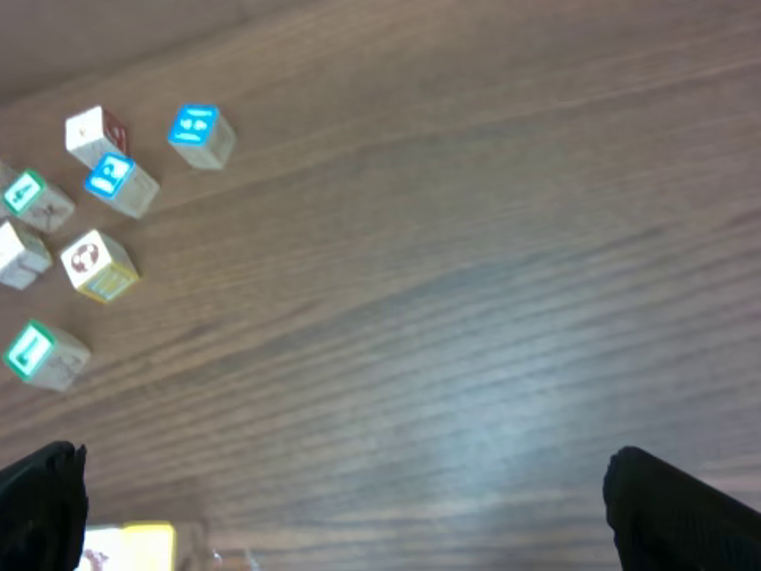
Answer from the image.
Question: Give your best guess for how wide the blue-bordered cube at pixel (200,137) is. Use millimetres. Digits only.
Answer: 42

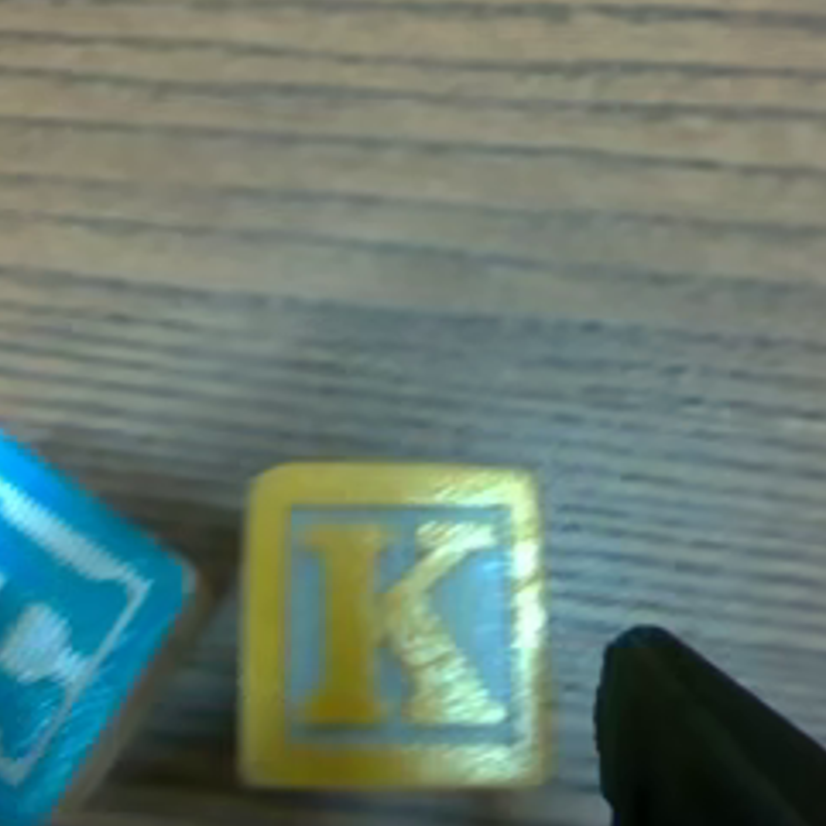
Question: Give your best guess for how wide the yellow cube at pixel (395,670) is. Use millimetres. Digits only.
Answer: 30

